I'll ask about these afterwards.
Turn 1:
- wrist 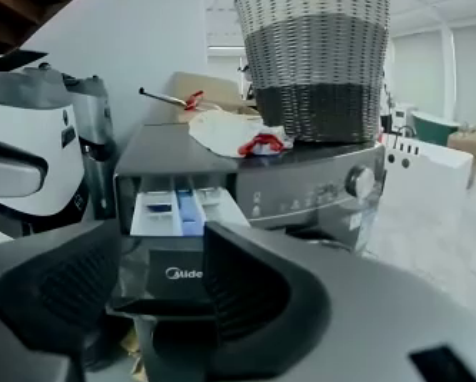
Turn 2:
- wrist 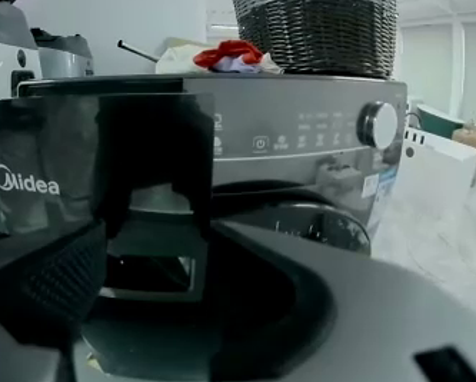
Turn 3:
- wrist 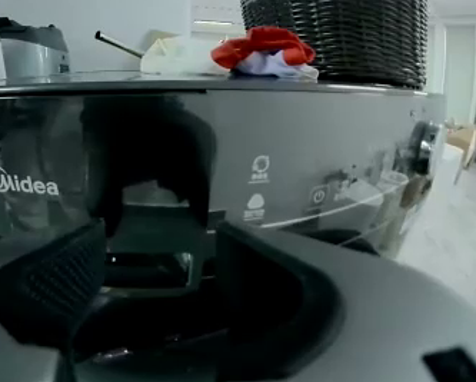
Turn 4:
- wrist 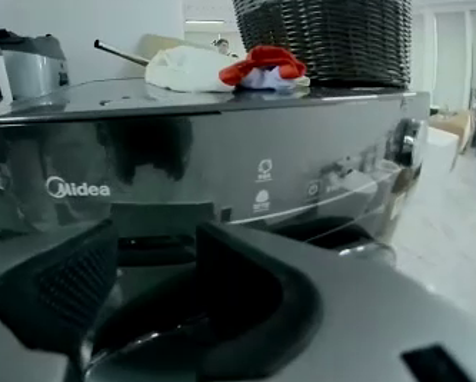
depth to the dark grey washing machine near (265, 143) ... 0.16 m
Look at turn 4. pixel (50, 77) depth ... 0.65 m
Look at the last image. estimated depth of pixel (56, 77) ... 0.69 m
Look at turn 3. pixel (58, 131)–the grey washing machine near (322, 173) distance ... 0.17 m
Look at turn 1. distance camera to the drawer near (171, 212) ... 0.34 m
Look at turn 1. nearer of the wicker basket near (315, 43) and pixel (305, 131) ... The wicker basket near (315, 43)
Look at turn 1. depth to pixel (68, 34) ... 0.97 m
